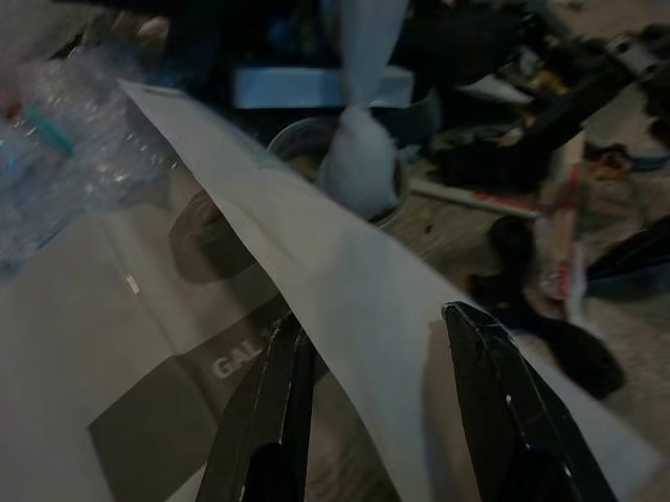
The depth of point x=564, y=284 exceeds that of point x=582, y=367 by 3 centimetres.
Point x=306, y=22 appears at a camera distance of 23 centimetres.
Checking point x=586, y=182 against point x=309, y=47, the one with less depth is point x=309, y=47.
